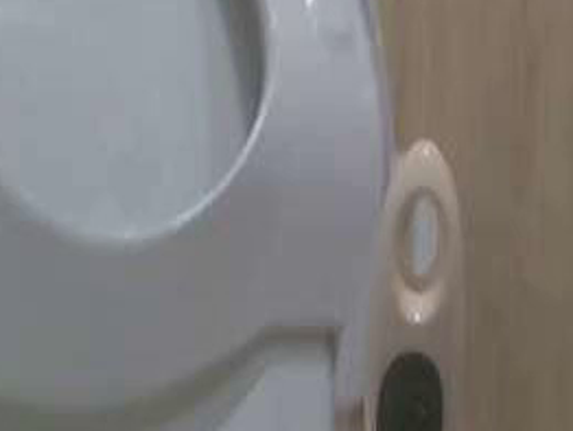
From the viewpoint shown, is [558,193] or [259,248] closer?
[259,248]

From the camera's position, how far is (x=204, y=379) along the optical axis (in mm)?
432

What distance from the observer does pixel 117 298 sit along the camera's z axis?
0.400 metres

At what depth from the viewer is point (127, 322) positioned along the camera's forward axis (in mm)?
404

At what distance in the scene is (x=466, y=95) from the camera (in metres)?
0.864

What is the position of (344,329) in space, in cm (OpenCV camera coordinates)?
(4.0, 5.8, 47.5)

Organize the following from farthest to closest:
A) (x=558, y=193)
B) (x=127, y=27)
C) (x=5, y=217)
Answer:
1. (x=558, y=193)
2. (x=127, y=27)
3. (x=5, y=217)

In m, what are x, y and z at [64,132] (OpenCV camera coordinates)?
(-0.135, -0.037, 0.461)

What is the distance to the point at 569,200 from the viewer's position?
2.369 feet

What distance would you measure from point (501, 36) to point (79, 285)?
592 millimetres

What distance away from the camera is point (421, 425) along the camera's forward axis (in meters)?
0.164

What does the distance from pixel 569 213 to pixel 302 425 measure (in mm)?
405

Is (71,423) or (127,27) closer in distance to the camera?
(71,423)

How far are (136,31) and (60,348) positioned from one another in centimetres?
18.2

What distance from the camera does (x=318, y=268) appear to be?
46.4cm

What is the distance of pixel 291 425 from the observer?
1.488ft

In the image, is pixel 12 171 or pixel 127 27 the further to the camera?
pixel 127 27

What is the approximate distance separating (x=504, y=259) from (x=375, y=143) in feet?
1.190

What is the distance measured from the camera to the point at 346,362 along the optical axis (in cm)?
47.6

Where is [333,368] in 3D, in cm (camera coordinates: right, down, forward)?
(3.2, 7.8, 47.3)

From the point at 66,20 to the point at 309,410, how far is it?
0.798ft

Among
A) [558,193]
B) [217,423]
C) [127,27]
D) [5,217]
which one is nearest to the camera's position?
[5,217]

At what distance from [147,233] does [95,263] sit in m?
0.031
